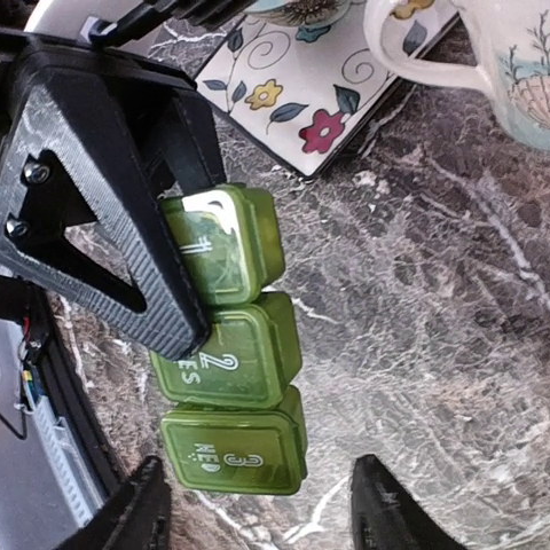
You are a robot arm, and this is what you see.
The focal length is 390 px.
[request] Should a planner that only sees the left half of the picture be able to grasp the floral mug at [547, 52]?
[reply] no
[request] With the picture turned half a revolution, where would the gripper lie relative to the floral mug, right or left?
[reply] right
